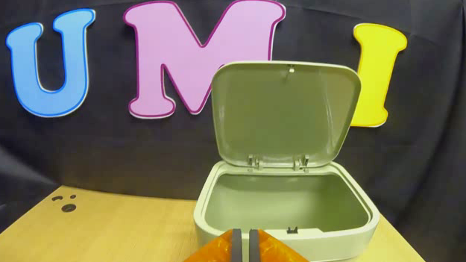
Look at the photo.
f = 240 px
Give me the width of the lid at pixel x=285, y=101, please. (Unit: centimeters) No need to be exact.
approx. 19 cm
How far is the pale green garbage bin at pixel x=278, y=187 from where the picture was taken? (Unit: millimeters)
approx. 376 mm
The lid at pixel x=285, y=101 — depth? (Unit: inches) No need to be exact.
approx. 12 in
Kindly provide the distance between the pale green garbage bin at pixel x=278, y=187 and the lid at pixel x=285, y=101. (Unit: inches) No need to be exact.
approx. 6 in
